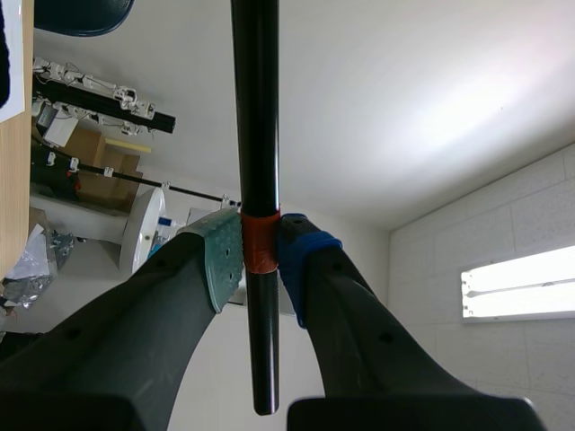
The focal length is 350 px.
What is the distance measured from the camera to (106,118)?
6.037 feet

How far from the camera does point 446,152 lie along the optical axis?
1.911m

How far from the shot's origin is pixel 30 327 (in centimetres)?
214.2

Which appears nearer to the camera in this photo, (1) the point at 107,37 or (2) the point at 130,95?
(1) the point at 107,37

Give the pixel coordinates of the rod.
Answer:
(256,134)

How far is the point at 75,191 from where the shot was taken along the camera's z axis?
7.142 ft

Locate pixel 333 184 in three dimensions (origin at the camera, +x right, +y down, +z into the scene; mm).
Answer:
(283, -202, 2467)

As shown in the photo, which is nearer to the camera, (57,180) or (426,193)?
(57,180)

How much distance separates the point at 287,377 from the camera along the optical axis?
2.672 metres

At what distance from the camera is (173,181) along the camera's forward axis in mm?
2636

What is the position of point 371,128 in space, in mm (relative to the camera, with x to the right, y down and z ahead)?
(406, -439, 1825)

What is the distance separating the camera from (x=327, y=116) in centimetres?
178.0

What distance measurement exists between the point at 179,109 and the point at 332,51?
0.925 metres

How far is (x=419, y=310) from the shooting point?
99.66 inches

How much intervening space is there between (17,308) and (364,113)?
199.6 centimetres

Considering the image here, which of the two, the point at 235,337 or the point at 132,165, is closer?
the point at 132,165

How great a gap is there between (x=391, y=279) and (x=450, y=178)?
1163 mm

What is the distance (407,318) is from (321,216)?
1.053m
